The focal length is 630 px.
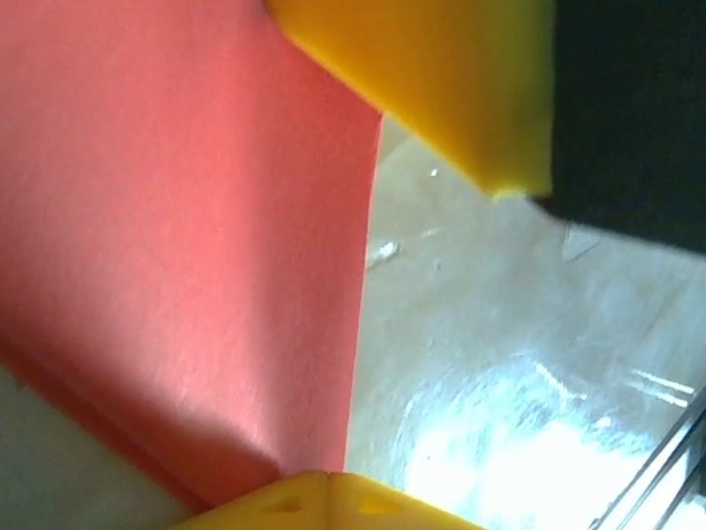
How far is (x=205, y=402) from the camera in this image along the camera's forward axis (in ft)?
0.251

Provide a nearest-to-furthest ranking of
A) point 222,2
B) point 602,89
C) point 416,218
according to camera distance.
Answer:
1. point 602,89
2. point 222,2
3. point 416,218

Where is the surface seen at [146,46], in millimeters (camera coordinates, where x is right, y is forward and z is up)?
(-20, 61, 22)

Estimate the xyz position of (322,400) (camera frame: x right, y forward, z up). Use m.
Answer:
(-0.005, 0.092, -0.020)

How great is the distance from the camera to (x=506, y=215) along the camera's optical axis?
116 mm

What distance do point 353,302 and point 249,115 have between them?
1.28 inches

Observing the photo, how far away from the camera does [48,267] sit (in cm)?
5.9

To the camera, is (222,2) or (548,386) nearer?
(222,2)

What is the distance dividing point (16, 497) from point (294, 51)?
0.058 metres

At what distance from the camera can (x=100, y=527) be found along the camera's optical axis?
0.070m

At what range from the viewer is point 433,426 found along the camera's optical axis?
115 mm

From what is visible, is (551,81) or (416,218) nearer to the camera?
(551,81)

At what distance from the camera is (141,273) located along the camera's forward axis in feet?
0.218

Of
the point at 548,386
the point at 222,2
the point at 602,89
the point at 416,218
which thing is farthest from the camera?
the point at 548,386

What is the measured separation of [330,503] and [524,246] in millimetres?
66

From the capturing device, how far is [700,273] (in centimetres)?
20.5

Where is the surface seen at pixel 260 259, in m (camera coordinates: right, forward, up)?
(-0.012, 0.078, 0.001)

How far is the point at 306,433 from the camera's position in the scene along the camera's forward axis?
9.1cm

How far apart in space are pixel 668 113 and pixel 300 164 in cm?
4.5

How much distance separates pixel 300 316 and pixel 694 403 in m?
0.210

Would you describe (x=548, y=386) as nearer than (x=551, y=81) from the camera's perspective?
No

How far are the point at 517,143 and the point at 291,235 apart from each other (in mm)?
38

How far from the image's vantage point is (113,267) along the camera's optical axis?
0.064 m
